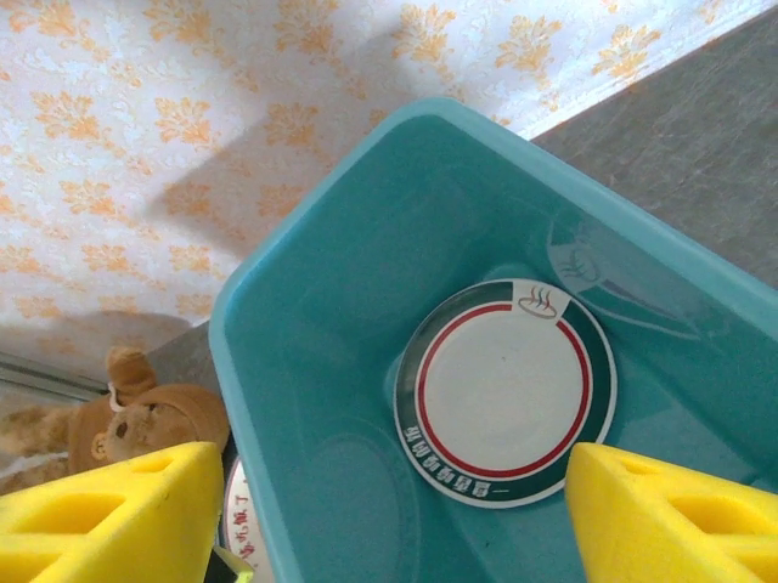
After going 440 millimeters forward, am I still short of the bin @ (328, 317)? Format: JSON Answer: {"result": false}
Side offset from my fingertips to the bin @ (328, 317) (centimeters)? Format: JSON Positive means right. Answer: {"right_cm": -5.3}
